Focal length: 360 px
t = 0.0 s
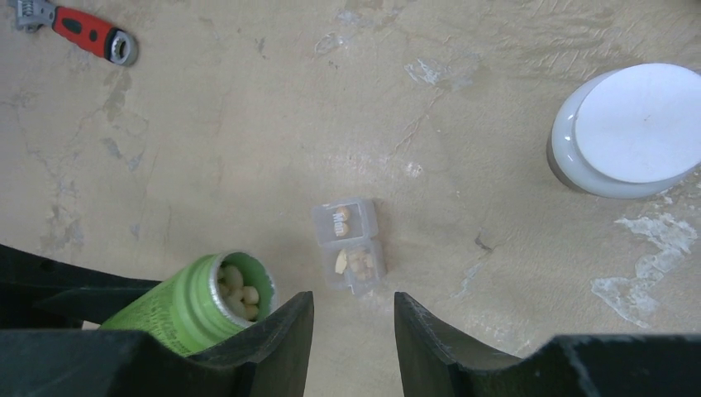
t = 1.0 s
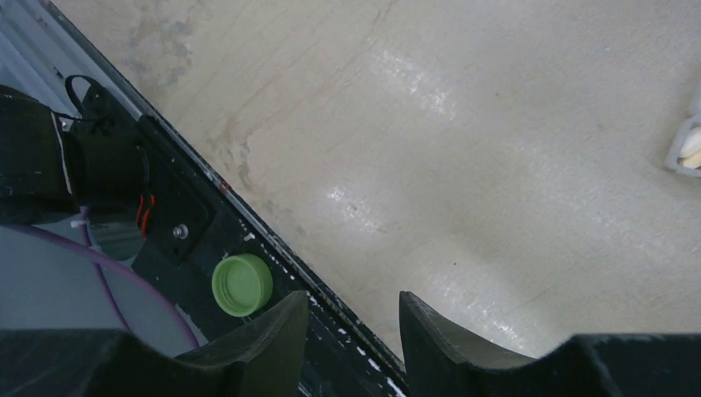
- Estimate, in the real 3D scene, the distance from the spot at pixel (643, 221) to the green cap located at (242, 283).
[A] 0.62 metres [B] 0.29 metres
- [B] 0.29 metres
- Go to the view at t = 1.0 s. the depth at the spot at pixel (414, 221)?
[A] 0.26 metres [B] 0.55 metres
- [A] 0.26 metres
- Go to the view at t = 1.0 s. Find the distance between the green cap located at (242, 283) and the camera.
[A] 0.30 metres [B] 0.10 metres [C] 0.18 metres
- [A] 0.30 metres
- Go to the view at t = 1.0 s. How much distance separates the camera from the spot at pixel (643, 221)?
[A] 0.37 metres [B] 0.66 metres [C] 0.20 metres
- [C] 0.20 metres
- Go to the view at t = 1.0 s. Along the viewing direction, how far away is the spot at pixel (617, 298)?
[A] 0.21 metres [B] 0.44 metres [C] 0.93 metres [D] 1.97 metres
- [A] 0.21 metres
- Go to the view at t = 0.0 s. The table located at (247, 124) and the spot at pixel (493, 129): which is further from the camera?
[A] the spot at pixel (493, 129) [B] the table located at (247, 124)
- [B] the table located at (247, 124)
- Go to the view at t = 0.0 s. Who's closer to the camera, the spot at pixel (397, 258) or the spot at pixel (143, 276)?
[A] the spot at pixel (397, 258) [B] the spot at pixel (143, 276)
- [A] the spot at pixel (397, 258)
